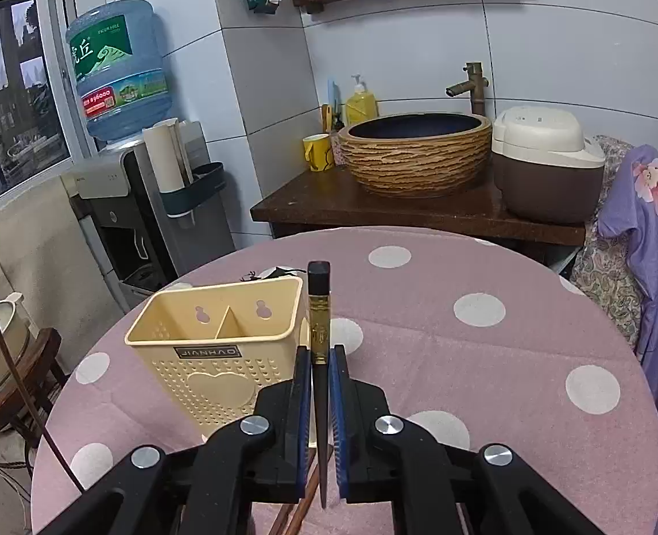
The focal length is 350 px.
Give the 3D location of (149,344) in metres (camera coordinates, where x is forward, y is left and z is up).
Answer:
(0.237, 0.135, -0.058)

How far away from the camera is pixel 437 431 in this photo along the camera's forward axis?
0.297m

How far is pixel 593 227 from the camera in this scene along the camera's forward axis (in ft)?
1.765

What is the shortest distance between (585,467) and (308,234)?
60.3cm

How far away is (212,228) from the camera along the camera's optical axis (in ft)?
3.290

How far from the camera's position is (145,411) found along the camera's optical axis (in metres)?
0.366

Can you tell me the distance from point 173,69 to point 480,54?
2.889 feet

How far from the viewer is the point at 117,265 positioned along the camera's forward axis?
38.96 inches

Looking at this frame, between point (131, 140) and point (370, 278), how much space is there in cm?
70.5

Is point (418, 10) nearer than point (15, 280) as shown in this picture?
No

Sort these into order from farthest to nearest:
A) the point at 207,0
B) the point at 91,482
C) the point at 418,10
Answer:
1. the point at 418,10
2. the point at 207,0
3. the point at 91,482

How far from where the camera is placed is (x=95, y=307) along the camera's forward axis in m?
0.970

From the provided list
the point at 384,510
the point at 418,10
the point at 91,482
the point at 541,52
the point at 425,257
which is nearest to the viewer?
the point at 384,510

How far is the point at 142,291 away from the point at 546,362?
1.033 meters

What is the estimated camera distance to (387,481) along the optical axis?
0.063m

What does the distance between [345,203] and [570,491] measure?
70.8 centimetres

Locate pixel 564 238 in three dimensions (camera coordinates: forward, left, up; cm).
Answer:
(56.2, -44.8, 5.4)

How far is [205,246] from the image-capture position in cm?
98.7

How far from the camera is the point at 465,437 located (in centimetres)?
28.5

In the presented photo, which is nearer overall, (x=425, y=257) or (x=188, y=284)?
(x=425, y=257)

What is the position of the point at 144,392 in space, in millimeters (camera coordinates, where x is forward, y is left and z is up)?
(395, 239, -163)

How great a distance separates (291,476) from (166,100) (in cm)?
100.1
